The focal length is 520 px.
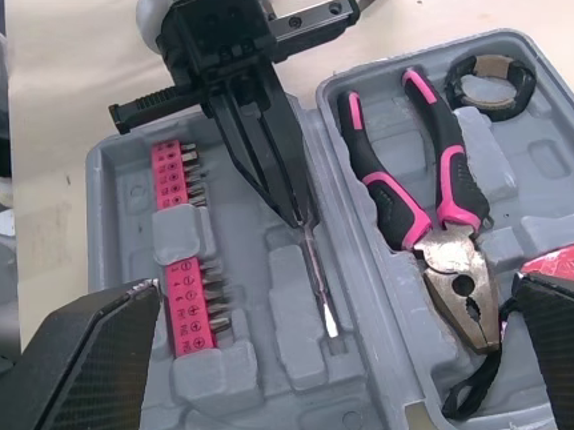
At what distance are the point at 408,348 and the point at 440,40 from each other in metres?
0.209

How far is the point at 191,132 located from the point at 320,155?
0.245 feet

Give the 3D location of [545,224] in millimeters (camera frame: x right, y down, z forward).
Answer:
(113, 4, 228)

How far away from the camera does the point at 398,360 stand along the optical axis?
0.665ft

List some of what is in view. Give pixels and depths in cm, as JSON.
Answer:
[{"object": "black tape roll", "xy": [486, 76], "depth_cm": 29.6}]

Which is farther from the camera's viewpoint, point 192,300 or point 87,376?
point 192,300

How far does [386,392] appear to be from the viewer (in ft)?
0.643

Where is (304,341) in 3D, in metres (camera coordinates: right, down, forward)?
(0.008, 0.052, 0.215)

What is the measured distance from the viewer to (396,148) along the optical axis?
271 millimetres

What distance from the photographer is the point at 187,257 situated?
0.804ft

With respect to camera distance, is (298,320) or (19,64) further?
(19,64)

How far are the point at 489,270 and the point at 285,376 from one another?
0.316ft

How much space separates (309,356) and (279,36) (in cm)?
14.0

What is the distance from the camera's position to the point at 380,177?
25.1 cm

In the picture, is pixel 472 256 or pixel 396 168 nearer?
pixel 472 256

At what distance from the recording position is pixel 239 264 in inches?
9.69

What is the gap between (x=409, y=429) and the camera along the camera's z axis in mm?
203

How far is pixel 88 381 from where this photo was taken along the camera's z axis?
6.5cm
